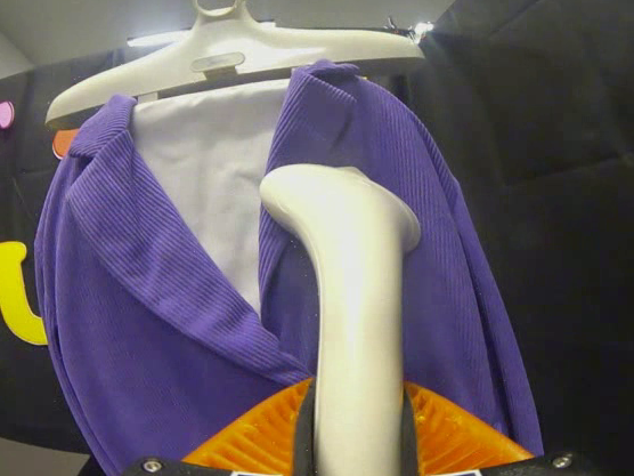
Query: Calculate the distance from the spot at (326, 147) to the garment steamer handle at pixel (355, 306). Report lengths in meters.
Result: 0.149 m
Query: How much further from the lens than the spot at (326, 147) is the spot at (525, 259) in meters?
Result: 0.467 m
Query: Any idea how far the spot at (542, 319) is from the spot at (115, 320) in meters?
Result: 0.755 m
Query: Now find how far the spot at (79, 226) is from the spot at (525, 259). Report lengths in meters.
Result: 0.781 m
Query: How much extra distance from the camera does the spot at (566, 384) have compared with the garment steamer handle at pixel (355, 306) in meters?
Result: 0.457 m
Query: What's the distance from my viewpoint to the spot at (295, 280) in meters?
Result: 0.239 m
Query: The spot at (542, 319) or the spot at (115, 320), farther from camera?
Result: the spot at (542, 319)
